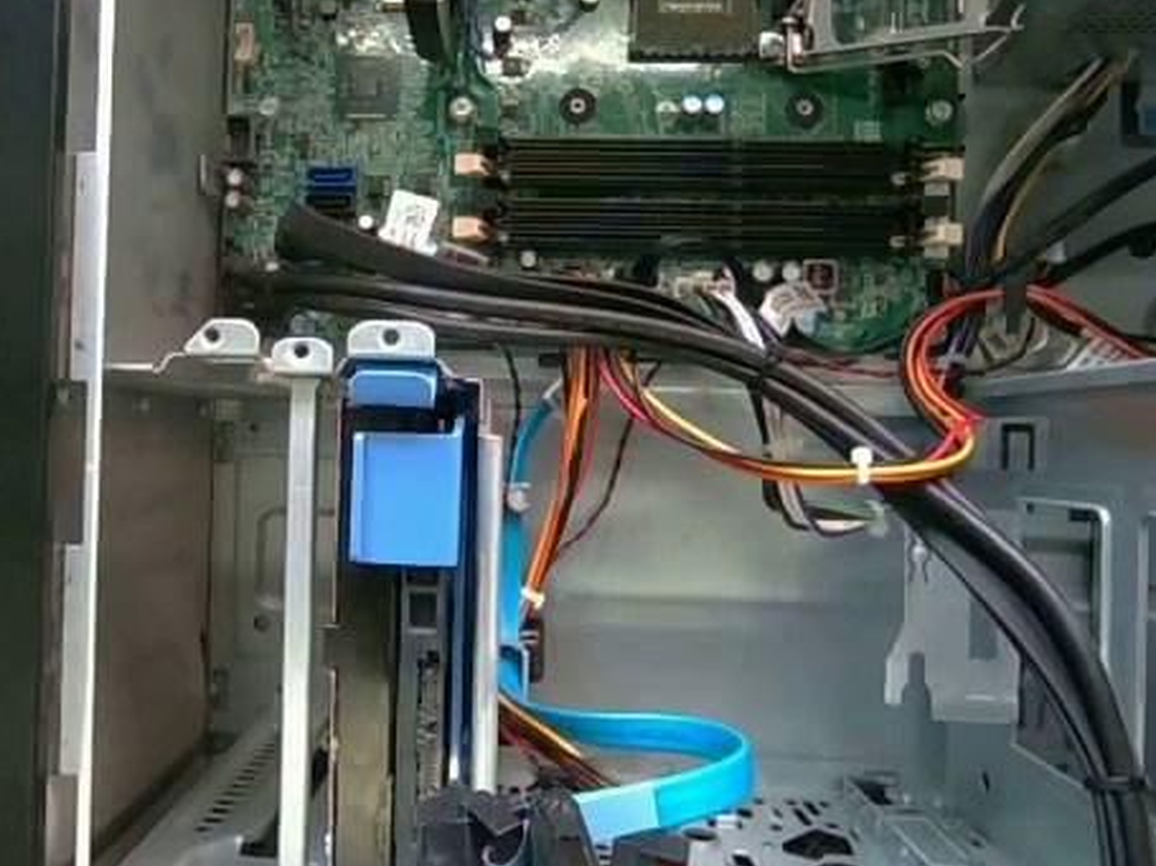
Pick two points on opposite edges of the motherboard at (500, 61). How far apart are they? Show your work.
Physical span ≈ 24.8 cm
Edges: (230, 50), (961, 82)
Span in the image = √((961 − 230)² + (82 − 50)²) = 732 px
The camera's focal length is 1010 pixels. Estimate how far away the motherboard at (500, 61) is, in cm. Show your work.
Depth = focal length × physical span ÷ span in the image = 1010 × 24.8 ÷ 732 = 34.2 cm
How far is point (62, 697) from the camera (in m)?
0.20
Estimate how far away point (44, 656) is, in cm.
19.1
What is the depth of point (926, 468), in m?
0.25
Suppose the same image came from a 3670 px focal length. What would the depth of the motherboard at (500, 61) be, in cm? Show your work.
Depth = focal length × physical span ÷ span in the image = 3670 × 24.8 ÷ 732 = 124.3 cm
